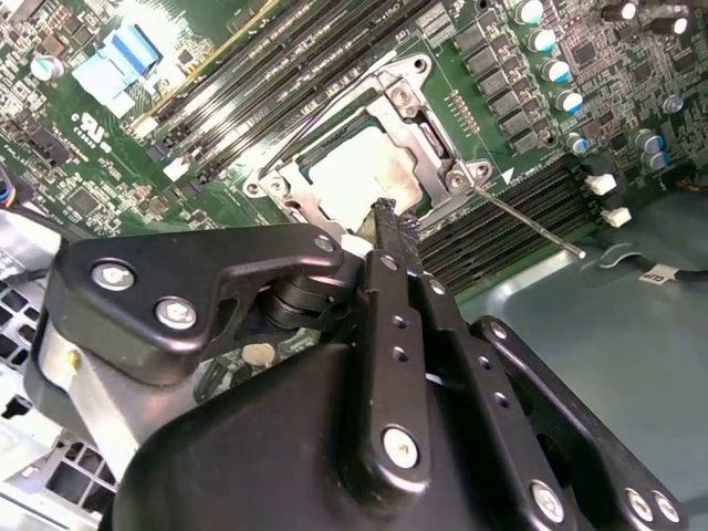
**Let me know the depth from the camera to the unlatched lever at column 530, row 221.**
The camera is 21.6 cm from the unlatched lever at column 530, row 221.

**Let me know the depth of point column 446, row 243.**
The camera is 22.5 cm from point column 446, row 243.

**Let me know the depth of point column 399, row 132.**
The camera is 18.9 cm from point column 399, row 132.

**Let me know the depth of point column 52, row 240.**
The camera is 24.2 cm from point column 52, row 240.

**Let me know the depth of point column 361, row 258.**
The camera is 12.7 cm from point column 361, row 258.

